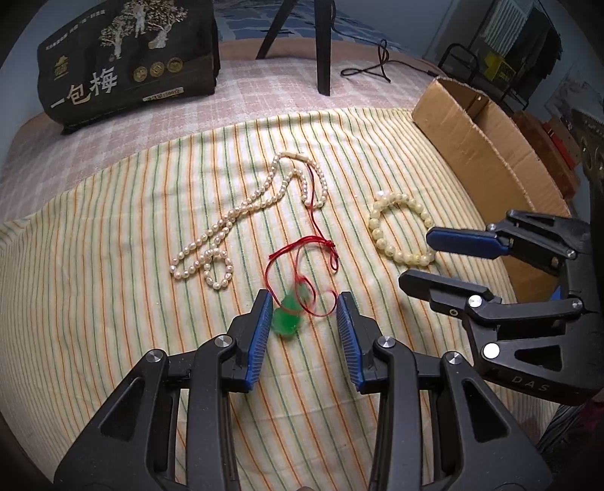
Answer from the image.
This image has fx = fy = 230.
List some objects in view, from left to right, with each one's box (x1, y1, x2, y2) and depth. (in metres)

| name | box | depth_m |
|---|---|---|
| pearl necklace | [169, 151, 328, 290] | 0.132 |
| green jade pendant | [271, 283, 311, 337] | 0.120 |
| pearl necklace | [367, 191, 435, 267] | 0.160 |

